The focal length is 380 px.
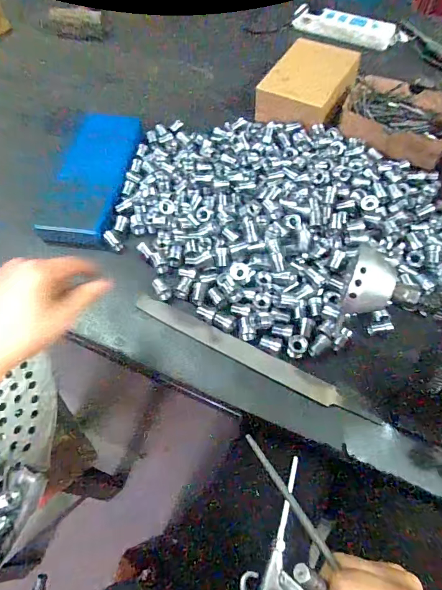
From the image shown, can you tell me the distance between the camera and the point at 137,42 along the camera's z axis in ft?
2.925

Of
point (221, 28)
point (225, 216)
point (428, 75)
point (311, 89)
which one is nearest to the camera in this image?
point (225, 216)

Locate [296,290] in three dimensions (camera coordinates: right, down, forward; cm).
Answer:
(9.1, -0.5, 45.5)

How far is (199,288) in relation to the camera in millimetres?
462

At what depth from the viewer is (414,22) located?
0.743 metres

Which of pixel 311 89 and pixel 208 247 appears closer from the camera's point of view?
pixel 208 247

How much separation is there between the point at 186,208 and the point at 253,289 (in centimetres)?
15.5

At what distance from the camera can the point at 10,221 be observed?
95.6 cm

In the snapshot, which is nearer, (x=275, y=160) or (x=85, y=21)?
(x=275, y=160)

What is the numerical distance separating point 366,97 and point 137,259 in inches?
18.64

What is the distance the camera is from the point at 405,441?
0.392m

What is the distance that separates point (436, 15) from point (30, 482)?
100.3 centimetres

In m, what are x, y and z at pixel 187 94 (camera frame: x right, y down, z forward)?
(-0.082, -0.493, 0.933)

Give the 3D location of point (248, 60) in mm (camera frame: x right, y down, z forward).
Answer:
(65, -543, 880)

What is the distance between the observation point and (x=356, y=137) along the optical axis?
1.974 feet

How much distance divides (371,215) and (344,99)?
24.2 centimetres

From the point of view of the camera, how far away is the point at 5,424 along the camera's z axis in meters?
0.446

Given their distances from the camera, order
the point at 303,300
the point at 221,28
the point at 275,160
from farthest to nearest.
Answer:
1. the point at 221,28
2. the point at 275,160
3. the point at 303,300

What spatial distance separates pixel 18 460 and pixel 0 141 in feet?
2.587

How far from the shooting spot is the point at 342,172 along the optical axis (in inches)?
21.41

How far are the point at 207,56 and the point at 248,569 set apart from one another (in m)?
0.982

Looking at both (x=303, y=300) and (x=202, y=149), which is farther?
(x=202, y=149)

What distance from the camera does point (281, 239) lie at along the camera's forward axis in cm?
48.1
